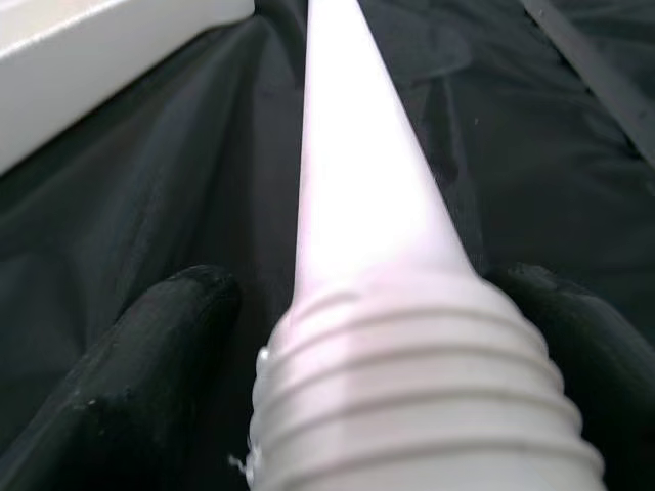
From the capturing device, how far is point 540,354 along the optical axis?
0.209 feet

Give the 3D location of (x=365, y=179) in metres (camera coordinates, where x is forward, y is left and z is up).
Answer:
(0.095, -0.009, 0.014)

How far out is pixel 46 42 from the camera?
152mm

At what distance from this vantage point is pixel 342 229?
0.085m

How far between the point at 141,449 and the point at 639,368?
7.3cm

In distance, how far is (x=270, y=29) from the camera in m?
0.236

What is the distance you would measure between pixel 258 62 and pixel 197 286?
17.0cm

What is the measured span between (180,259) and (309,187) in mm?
44

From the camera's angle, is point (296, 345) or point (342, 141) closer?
point (296, 345)

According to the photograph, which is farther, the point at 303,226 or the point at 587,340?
the point at 303,226

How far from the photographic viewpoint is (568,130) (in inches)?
6.97

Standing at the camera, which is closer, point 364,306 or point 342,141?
point 364,306

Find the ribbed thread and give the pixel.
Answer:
[408,410]

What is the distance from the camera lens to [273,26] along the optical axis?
237mm

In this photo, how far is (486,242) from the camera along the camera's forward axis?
12.9 centimetres

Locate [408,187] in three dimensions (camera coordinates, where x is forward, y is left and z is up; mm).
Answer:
(95, -19, 12)

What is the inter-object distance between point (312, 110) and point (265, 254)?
0.047m

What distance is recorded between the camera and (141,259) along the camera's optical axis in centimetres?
11.3
